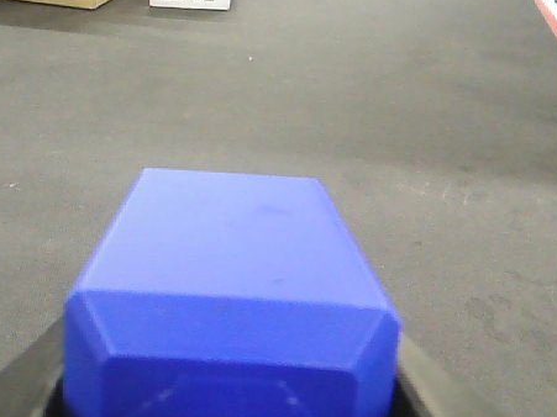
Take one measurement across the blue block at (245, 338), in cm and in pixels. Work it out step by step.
Physical size ≈ 4.8 cm
Edge pixels: (66, 336), (397, 340)
Size in pixels = √((397 − 66)² + (340 − 336)²) = 331 px
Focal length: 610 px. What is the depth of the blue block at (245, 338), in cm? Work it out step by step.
Depth = focal length × physical size / size in pixels = 610 × 4.8 / 331 = 8.8 cm
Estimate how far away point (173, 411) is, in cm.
8.2
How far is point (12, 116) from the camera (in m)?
0.71
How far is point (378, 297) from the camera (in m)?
0.09
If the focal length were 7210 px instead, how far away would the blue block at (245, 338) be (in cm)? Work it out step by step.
Depth = focal length × physical size / size in pixels = 7210 × 4.8 / 331 = 104.6 cm
